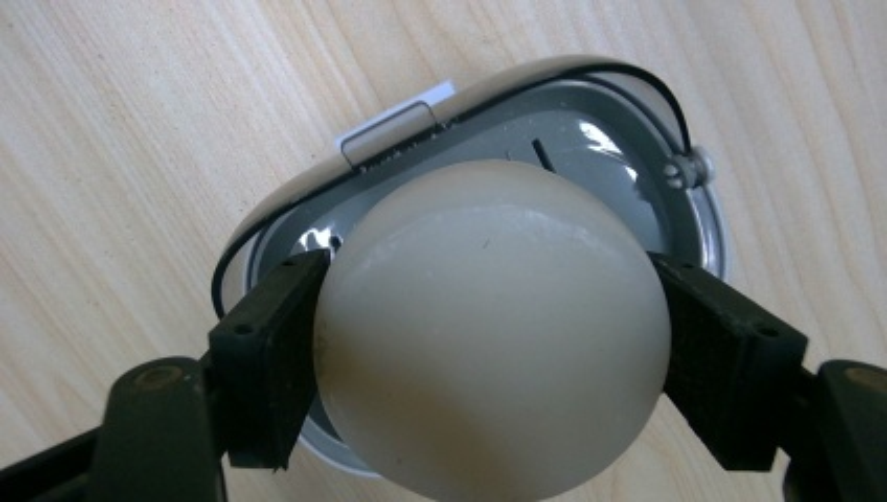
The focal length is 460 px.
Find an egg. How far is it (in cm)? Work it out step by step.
Position in the image: (492, 323)
Opposite edges: (314, 331), (670, 331)
Size in the image = 670 − 314 = 356 px
Actual size ≈ 6.2 cm
Depth = focal length × actual size ÷ size in the image = 460 × 6.2 ÷ 356 = 8.0 cm
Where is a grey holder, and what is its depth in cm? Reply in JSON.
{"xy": [616, 157], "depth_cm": 11.5}
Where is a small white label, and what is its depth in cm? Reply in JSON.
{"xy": [440, 93], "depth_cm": 15.5}
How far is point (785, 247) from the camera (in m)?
0.166
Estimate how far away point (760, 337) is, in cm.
6.5
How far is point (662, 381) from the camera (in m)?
0.081
